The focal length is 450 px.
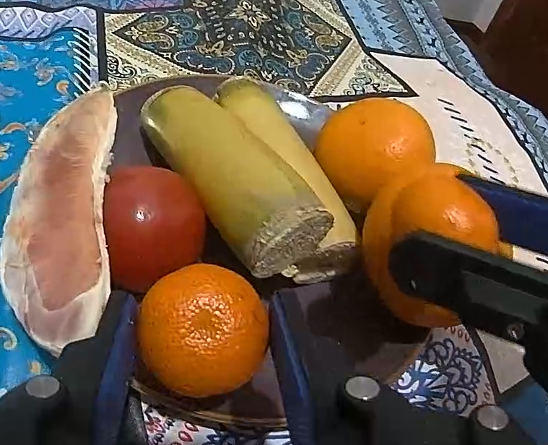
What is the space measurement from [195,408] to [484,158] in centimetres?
27.7

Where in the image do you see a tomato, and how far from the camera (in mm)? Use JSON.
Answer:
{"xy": [154, 224], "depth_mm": 151}

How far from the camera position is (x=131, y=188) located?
0.152 metres

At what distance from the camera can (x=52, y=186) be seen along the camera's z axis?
14.2 centimetres

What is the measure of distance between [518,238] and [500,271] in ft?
0.145

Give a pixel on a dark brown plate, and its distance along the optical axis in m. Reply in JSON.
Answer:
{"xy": [357, 342], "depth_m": 0.188}

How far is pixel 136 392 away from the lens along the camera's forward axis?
0.493 feet

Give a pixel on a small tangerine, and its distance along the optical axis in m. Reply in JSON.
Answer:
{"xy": [203, 330], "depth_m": 0.107}

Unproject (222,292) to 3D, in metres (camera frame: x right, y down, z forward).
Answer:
(-0.013, 0.018, 0.114)

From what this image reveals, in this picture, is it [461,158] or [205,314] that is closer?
[205,314]

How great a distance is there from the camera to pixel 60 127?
0.503 feet

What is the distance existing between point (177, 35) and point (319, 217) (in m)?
0.223

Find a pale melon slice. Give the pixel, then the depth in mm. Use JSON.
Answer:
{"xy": [64, 222], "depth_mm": 132}

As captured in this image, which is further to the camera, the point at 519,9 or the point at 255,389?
the point at 519,9

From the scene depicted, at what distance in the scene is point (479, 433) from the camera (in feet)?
0.224

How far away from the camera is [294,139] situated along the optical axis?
213mm

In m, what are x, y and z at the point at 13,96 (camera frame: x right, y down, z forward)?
(-0.147, -0.071, 0.215)

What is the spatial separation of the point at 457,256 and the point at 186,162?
115 millimetres

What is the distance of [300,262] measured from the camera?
17.8 cm

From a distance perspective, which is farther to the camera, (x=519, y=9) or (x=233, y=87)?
(x=519, y=9)

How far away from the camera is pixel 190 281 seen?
0.376ft
